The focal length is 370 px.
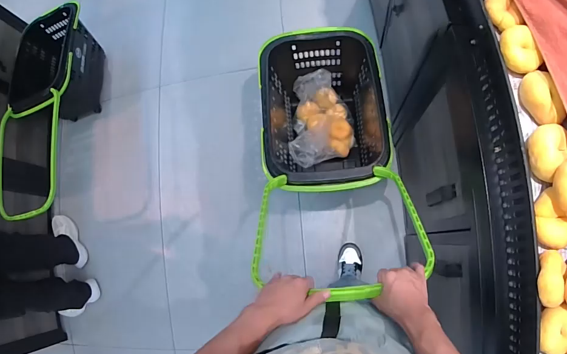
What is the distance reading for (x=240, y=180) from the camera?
4.966 ft

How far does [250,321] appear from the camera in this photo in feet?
1.642

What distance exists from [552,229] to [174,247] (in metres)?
1.384

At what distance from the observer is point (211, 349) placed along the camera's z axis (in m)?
0.456

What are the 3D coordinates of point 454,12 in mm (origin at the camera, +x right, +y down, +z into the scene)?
(331, -337, 631)

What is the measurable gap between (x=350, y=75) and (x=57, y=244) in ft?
5.018

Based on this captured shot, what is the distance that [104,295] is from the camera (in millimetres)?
1504

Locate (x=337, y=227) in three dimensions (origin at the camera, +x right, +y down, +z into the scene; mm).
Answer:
(207, 189, 1395)

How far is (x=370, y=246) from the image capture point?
1.386m

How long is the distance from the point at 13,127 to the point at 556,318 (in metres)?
1.981

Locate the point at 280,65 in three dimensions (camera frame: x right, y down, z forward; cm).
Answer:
(-1.1, -39.2, 125.9)

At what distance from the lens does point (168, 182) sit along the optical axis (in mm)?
1552

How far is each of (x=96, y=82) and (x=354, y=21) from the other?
4.015 feet

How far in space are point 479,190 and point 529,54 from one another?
0.265 metres

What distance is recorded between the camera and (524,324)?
1.581ft

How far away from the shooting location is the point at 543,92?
46.9 cm

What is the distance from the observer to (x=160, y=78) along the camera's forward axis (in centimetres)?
162.6
